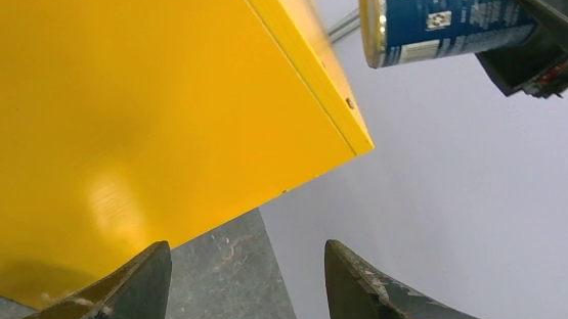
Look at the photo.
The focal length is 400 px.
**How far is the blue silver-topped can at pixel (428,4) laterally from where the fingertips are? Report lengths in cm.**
Right: 12.0 cm.

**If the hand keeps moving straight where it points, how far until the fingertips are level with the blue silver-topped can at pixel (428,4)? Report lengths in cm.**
18.1 cm.

